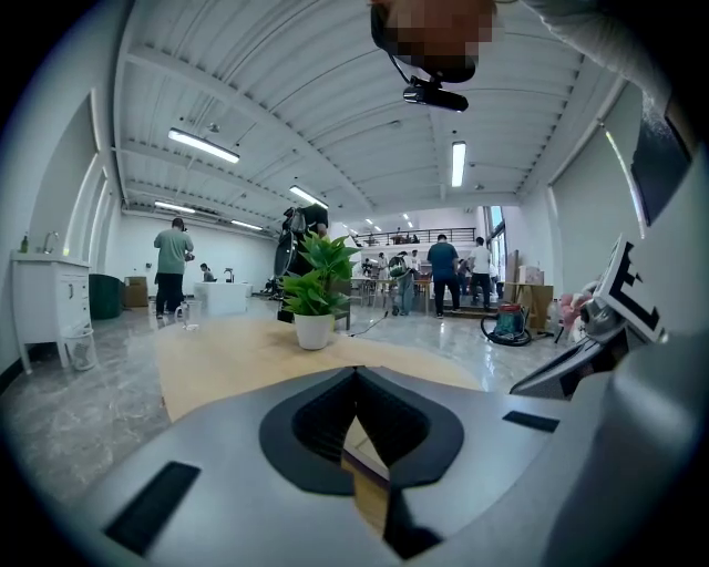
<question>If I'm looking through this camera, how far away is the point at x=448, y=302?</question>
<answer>The depth is 340.6 cm.</answer>
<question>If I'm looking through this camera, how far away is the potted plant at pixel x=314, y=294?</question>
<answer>The depth is 40.6 cm.</answer>
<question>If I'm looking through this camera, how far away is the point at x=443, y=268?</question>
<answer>The depth is 288.8 cm.</answer>
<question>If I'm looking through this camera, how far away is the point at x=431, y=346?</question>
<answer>The depth is 172.0 cm.</answer>
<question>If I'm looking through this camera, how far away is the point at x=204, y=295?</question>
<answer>The depth is 253.2 cm.</answer>
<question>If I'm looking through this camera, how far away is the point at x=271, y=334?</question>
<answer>The depth is 52.3 cm.</answer>
